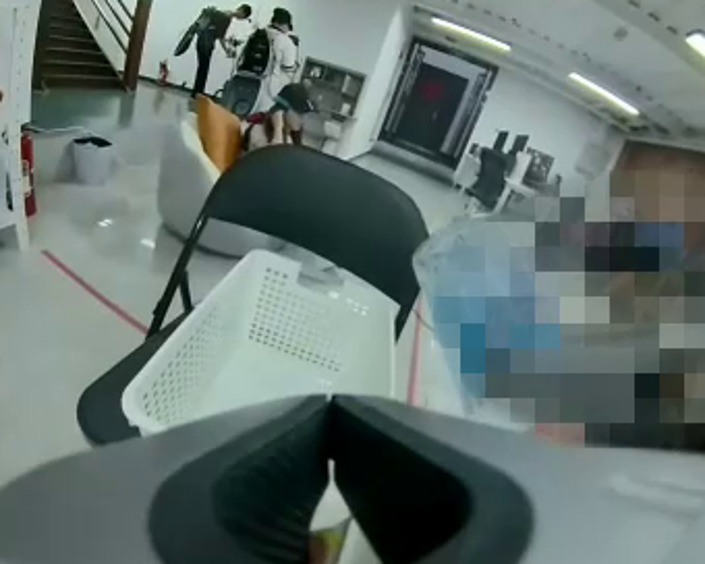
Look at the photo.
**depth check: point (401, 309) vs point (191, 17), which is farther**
Point (191, 17) is more distant.

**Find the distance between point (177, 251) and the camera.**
The depth is 1.38 m.

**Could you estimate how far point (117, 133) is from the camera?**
Maybe 2.09 m.

